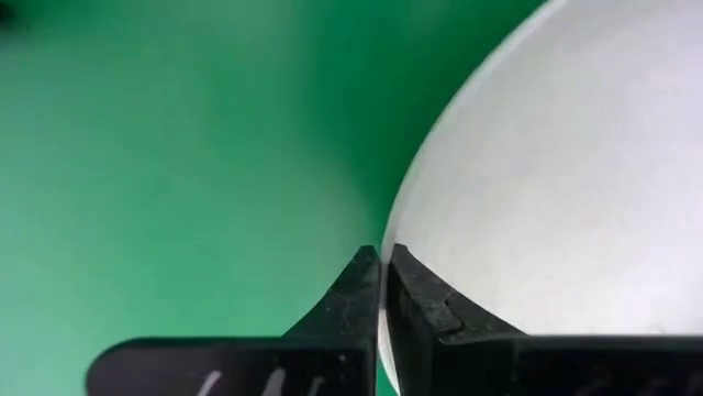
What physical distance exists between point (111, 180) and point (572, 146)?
0.573ft

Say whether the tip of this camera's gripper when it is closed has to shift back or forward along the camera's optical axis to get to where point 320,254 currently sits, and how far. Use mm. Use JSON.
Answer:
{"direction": "forward", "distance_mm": 46}

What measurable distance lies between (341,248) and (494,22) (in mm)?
101

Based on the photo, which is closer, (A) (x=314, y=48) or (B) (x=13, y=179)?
(A) (x=314, y=48)

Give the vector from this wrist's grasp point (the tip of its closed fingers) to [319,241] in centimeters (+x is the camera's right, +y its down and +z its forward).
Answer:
(-2.5, -0.2, 4.3)

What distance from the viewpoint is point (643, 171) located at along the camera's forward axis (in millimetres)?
130

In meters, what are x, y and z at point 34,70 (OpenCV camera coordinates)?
(-0.108, -0.044, 0.119)

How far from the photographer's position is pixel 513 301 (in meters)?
0.146

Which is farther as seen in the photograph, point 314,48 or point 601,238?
point 601,238

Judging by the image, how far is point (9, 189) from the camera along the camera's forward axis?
0.143 m

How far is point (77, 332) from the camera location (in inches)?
7.17

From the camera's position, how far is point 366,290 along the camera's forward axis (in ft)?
0.239

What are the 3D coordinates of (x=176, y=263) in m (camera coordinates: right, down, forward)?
(-0.081, 0.028, 0.161)

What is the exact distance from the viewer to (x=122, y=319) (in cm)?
17.8

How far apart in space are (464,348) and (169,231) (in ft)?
0.458

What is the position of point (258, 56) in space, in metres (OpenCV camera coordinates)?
(-0.032, -0.048, 0.117)

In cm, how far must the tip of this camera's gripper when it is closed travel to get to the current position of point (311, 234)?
5.0

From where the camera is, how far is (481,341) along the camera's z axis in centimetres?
4.7

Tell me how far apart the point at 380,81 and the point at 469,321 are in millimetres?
86

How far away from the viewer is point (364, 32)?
11.4cm

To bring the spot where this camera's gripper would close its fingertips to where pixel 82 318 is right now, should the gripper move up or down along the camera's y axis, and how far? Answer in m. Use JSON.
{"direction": "down", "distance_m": 0.040}

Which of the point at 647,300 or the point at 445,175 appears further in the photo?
the point at 647,300

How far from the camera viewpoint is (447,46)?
11.5 centimetres
